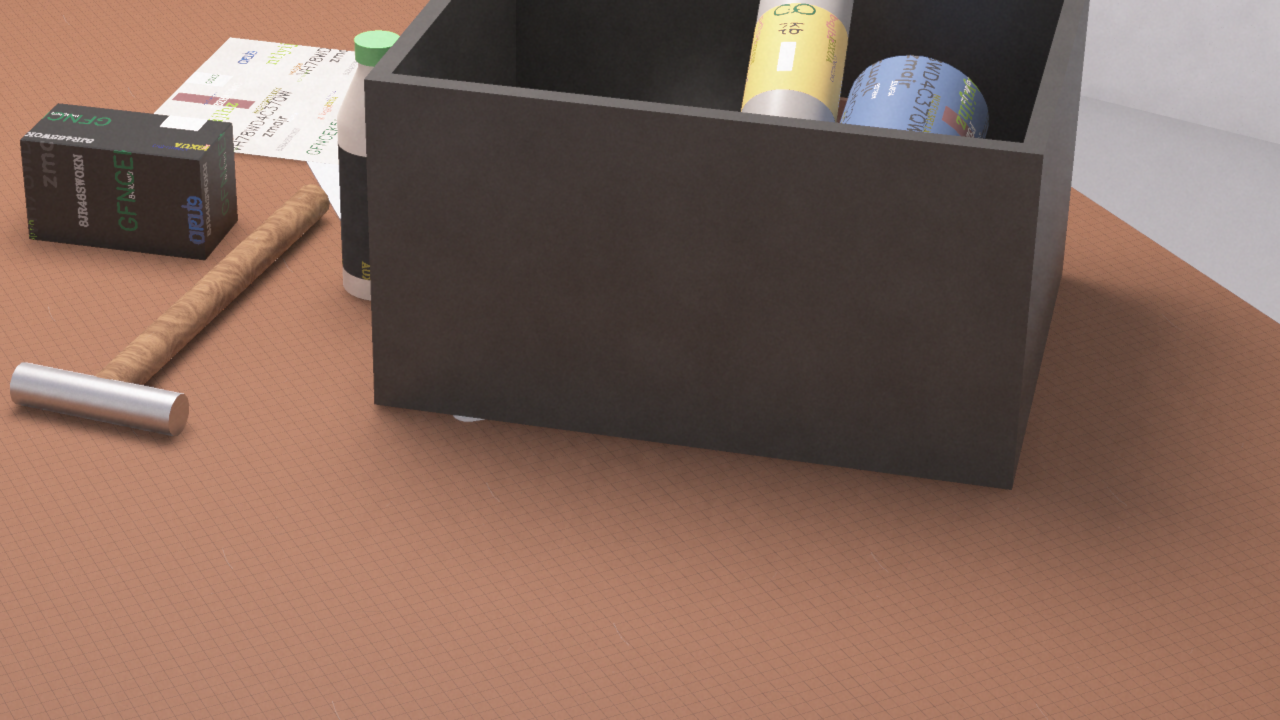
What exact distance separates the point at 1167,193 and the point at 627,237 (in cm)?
276.3

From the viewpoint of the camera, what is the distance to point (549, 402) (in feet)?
5.664

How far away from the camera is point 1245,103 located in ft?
14.660

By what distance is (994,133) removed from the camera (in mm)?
1886

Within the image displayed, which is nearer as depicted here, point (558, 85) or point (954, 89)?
point (954, 89)

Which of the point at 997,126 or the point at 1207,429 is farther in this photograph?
the point at 997,126

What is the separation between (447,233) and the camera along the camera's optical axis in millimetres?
1687

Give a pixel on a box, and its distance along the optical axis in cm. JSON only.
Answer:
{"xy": [130, 181], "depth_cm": 191.6}

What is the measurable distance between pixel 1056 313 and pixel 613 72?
0.345 meters

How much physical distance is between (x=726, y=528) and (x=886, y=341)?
0.145 meters

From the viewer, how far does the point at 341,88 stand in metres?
2.195

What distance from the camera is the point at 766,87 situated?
5.729ft

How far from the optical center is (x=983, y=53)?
1.862 meters

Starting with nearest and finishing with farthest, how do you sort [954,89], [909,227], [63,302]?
[909,227], [954,89], [63,302]

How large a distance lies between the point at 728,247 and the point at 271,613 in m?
0.342

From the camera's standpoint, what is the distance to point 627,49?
6.300ft

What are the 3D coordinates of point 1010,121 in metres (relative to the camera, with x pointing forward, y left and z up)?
(1.880, -0.248, 0.160)

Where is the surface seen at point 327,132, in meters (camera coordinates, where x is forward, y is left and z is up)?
(2.121, 0.236, 0.172)
